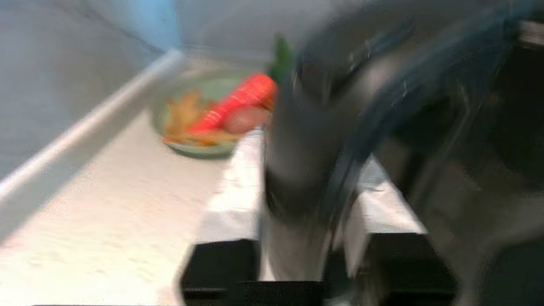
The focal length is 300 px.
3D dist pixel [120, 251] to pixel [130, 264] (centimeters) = 2.0
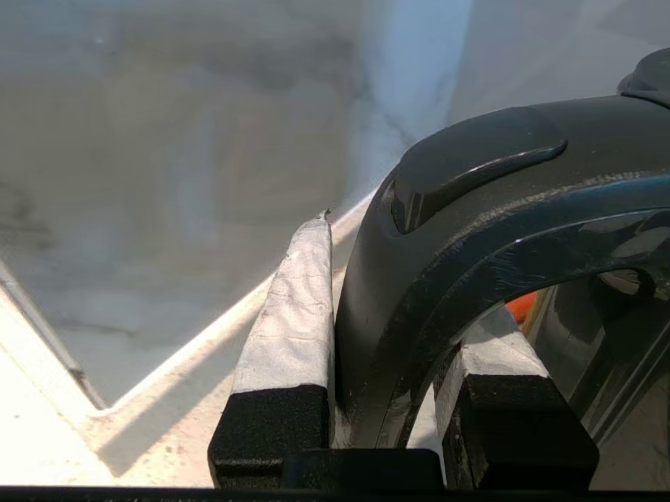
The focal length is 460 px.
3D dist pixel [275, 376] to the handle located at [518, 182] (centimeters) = 5.5
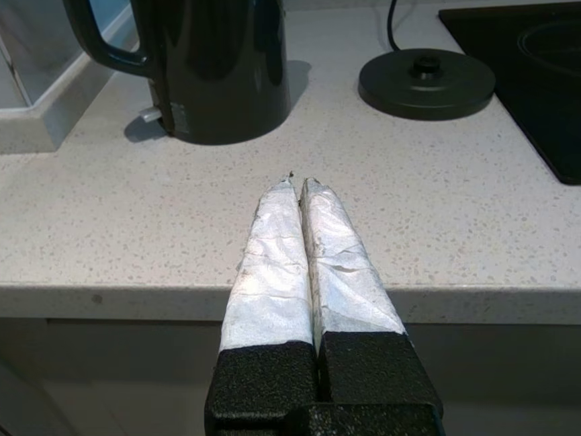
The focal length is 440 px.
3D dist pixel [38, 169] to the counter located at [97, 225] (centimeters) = 12.3
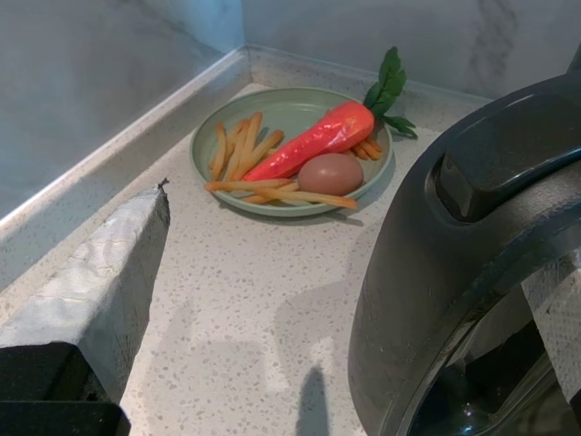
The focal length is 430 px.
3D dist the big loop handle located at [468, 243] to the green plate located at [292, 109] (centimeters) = 43.5
